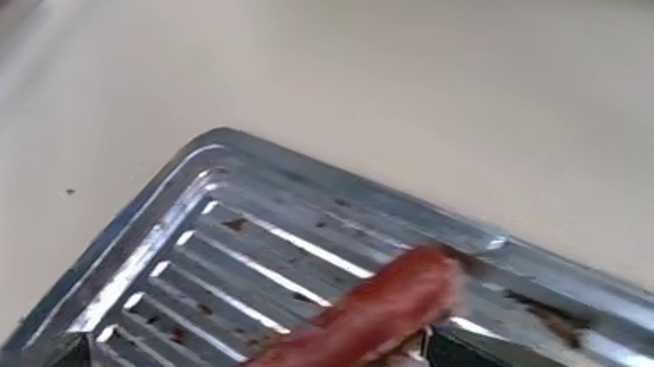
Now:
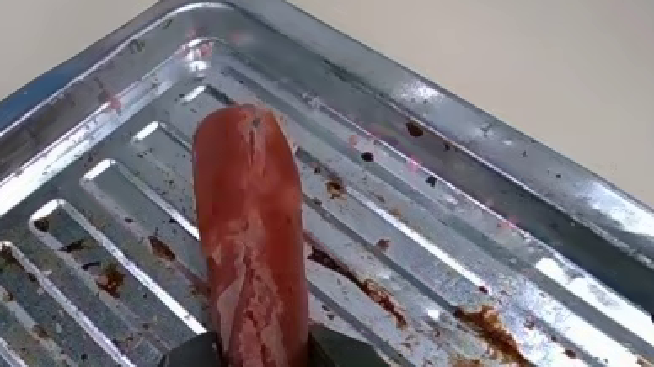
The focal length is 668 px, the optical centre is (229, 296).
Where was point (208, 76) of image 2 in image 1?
[216, 193]
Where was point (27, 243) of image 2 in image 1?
[126, 323]
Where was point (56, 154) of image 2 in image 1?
[133, 264]
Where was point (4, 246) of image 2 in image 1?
[113, 328]
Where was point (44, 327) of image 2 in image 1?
out of view
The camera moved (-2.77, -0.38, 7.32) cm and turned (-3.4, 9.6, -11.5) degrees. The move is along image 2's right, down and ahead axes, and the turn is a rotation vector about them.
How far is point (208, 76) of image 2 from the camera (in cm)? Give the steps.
Match in image 1: (216, 193)
Lens distortion: small
Corrected for the turn = (216, 193) rotated by (3.4, -9.6, 11.5) degrees = (128, 138)
Shift in x = 128 - 208 = -80 px
Pixels from centre = 128 - 229 = -101 px
Depth = (focal length * move right - pixels from centre * move ahead) / shift = (668 * (-2.77) - (-101) * 7.32) / (-80) = (-1850.36 - (-739.32)) / (-80) = -1111.04 / (-80) = 13.9 cm
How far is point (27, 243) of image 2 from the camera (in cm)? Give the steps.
Match in image 1: (126, 323)
Lens distortion: small
Corrected for the turn = (126, 323) rotated by (3.4, -9.6, 11.5) degrees = (8, 250)
Shift in x = 8 - 27 = -19 px
Pixels from centre = 8 - 229 = -221 px
Depth = (focal length * move right - pixels from centre * move ahead) / shift = (668 * (-2.77) - (-221) * 7.32) / (-19) = (-1850.36 - (-1617.72)) / (-19) = -232.64 / (-19) = 12.2 cm
